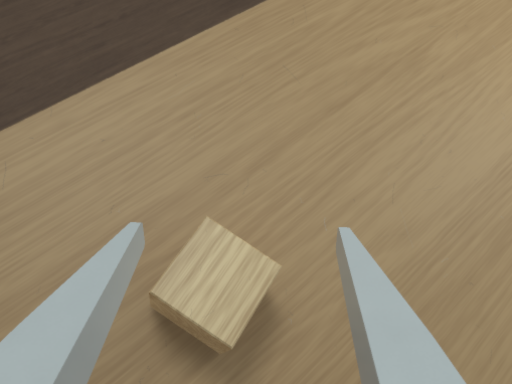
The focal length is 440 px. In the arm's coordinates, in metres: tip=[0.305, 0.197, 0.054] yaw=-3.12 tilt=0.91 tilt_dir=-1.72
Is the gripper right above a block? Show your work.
Block: at (213, 285)
Spot straight below the gripper: (212, 284)
Offset right in the image ≈ 0.000 m
Offset up in the image ≈ -0.001 m
Image right, in the arm's axes = (cos(yaw), sin(yaw)) = (cos(-3.12), sin(-3.12)) = (-1.000, -0.022)
Image up, in the arm's axes = (-sin(yaw), cos(yaw)) = (0.022, -1.000)
Move = offset right * image right + offset up * image up = 0.000 * (-1.000, -0.022) + (-0.001) * (0.022, -1.000) = (0.000, 0.001) m
Goal = tip + move = (0.305, 0.197) + (0.000, 0.001) = (0.305, 0.198) m
Length of the move = sqrt(0.000^2 + 0.001^2) = 0.001 m
Lined up (within 0.02 m)? 0.001 < 0.02, so yes
